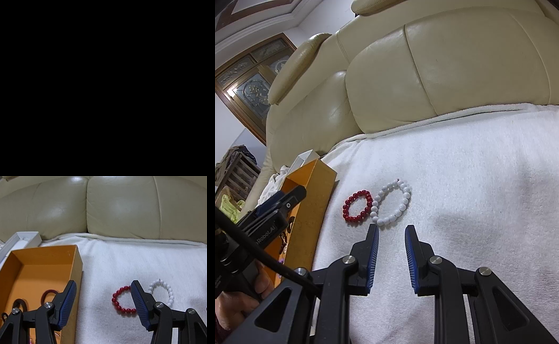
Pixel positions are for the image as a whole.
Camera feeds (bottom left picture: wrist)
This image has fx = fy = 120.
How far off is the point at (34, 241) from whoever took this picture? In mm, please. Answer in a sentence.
Looking through the camera, the point at (34, 241) is about 340 mm away.

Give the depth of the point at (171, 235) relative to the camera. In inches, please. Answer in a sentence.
The range from the camera to the point at (171, 235) is 13.0 in.

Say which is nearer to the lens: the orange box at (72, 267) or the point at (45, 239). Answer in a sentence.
From the camera's viewpoint, the closer of the orange box at (72, 267) and the point at (45, 239) is the orange box at (72, 267).

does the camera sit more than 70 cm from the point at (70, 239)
no

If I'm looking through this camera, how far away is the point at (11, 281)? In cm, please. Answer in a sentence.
From the viewpoint of this photo, the point at (11, 281) is 23.8 cm away.

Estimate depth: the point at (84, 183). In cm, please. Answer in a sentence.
The camera is separated from the point at (84, 183) by 38.7 cm.

